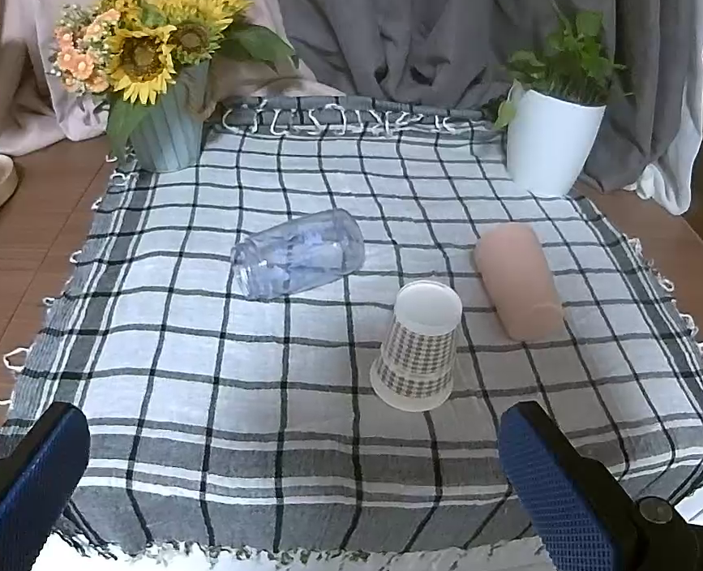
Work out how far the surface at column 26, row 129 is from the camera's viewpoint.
about 68.8 centimeters

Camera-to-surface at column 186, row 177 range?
about 64.2 centimeters

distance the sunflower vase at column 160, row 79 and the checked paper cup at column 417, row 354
about 39.3 centimeters

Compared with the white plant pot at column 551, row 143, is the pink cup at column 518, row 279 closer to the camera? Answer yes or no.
yes

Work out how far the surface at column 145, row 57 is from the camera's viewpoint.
about 47.7 centimeters

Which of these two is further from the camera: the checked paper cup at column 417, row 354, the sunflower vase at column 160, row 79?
the sunflower vase

